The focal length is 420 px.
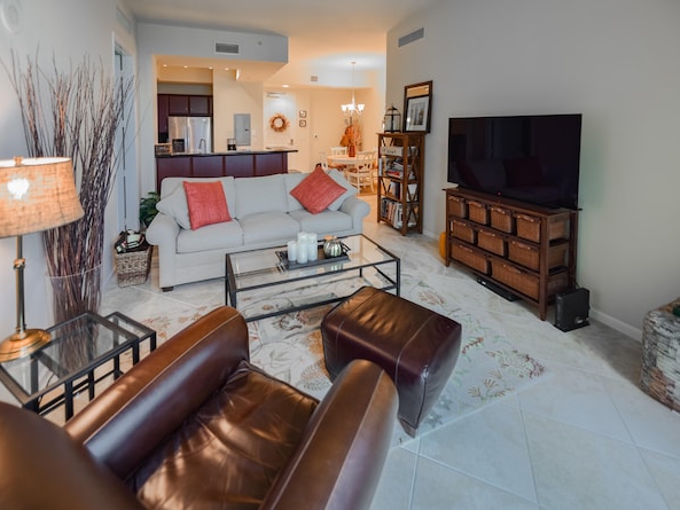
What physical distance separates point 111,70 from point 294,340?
3275 millimetres

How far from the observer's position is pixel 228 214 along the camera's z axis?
4032 millimetres

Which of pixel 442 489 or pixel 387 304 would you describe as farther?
pixel 387 304

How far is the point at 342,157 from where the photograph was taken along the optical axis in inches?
392

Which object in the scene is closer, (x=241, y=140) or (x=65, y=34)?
(x=65, y=34)

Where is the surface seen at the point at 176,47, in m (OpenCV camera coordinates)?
(-2.35, -2.97, 6.03)

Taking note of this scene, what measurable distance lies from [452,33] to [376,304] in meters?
3.62

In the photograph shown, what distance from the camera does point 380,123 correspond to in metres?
10.6

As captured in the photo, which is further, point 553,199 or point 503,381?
point 553,199

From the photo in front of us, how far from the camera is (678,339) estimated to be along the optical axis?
2051 millimetres

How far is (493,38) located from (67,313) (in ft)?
13.4

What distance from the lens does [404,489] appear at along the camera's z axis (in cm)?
166

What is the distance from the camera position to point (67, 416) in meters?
1.53

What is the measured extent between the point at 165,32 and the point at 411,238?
4498 millimetres

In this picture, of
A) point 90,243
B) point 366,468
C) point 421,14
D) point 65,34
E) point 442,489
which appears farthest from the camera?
point 421,14

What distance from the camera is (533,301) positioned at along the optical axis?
3.13m

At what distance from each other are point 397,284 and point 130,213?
3.98 meters

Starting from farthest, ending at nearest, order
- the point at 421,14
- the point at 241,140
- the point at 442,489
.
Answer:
the point at 241,140 → the point at 421,14 → the point at 442,489

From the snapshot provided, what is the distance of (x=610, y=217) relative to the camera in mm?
2925

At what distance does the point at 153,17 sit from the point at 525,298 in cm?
578

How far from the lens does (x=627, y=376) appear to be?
2.40m

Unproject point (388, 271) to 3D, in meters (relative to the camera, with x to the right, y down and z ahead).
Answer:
(0.45, 0.15, 3.92)

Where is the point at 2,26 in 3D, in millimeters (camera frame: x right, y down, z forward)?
(-1540, -1043, 1917)
